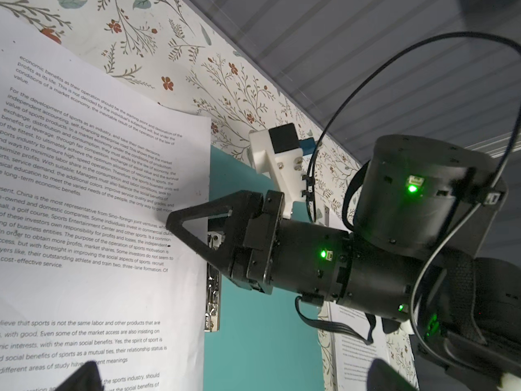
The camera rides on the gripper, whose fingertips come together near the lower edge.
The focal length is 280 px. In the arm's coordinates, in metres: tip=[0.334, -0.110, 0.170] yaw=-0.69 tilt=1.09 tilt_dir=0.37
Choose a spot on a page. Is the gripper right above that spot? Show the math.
Page: at (28, 273)
Where the gripper would land: (82, 364)
Error right in the picture ≈ -0.046 m
Error up in the picture ≈ 0.054 m
Picture right, in the arm's axes = (cos(yaw), sin(yaw)) = (cos(-0.69), sin(-0.69)) = (0.771, -0.637)
Picture up, in the arm's axes = (-sin(yaw), cos(yaw)) = (0.637, 0.771)
Move = error right × picture right + error up × picture up = -0.046 × (0.771, -0.637) + 0.054 × (0.637, 0.771) = (-0.001, 0.071) m
Goal = tip + move = (0.334, -0.110) + (-0.001, 0.071) = (0.333, -0.039) m
Distance to move = √((-0.001)² + 0.071²) = 0.071 m
Lined up (within 0.02 m)? 0.071 ≥ 0.02, so no
